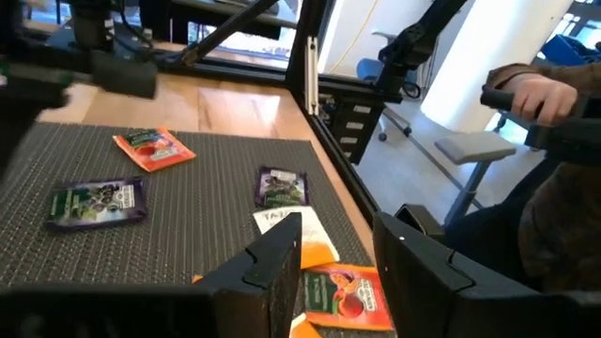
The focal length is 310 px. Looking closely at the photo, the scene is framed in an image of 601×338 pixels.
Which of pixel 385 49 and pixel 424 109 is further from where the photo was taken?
pixel 424 109

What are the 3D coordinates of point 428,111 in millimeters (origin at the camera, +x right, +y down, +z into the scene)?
(1315, -644, 3178)

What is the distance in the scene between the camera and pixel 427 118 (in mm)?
3225

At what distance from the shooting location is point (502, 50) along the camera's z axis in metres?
2.578

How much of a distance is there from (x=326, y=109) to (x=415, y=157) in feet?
6.208

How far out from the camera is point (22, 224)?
0.823ft

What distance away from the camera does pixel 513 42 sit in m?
2.533

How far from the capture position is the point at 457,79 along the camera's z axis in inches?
112.00

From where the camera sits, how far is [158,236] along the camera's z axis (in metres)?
0.277

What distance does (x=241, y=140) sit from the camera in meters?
0.446

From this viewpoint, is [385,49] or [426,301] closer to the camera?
[426,301]

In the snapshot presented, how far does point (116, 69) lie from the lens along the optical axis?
174mm

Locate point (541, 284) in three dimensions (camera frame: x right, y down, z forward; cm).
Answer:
(40.3, 19.1, 50.9)

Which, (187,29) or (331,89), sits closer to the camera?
(331,89)

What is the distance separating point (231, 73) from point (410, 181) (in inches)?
68.48

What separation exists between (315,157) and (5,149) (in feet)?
1.147

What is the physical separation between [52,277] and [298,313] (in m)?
0.189

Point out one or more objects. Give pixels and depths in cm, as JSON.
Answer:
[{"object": "orange-red sachet", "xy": [343, 296], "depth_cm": 27.4}]
